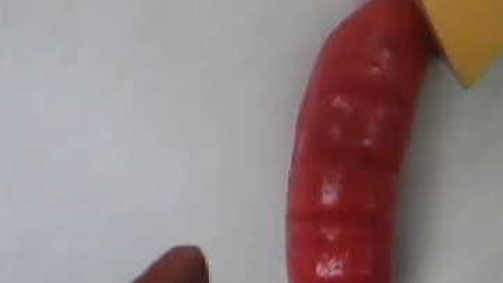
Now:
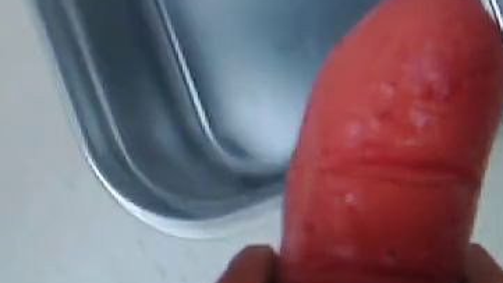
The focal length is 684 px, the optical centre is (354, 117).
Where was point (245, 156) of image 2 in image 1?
out of view
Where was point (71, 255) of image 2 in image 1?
out of view
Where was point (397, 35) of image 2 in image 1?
moved
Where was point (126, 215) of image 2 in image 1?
out of view
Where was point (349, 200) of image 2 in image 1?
moved
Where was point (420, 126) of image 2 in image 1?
moved
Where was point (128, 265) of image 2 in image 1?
out of view
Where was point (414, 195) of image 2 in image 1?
moved
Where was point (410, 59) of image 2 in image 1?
moved
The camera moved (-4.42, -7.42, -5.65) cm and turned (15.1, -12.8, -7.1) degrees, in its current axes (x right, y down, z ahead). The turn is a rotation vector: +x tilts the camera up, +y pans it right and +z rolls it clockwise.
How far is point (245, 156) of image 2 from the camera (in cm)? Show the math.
Match in image 1: out of view, so can't triangulate
Estimated depth ≈ 26.1 cm
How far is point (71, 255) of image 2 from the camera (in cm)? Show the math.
Match in image 1: out of view, so can't triangulate
Estimated depth ≈ 27.3 cm
